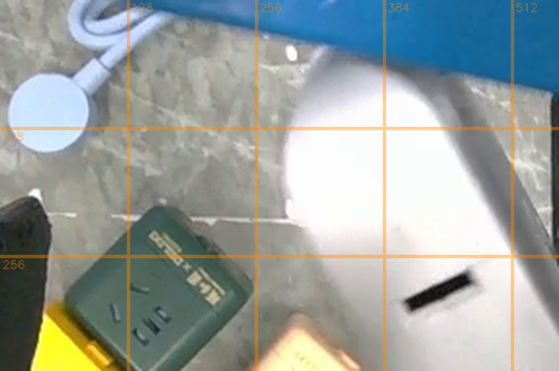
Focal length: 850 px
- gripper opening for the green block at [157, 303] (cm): 6.1
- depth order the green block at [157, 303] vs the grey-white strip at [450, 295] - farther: green block
